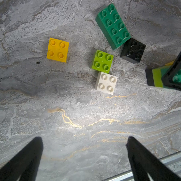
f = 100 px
Give me the in-plane correction for aiming the gripper at the long green brick located at x=113, y=25.
=> 1.9 inches right; 3.8 inches up
What distance along the pointing axis separates the jaws from the long green brick located at x=113, y=25?
=> 5.4 inches
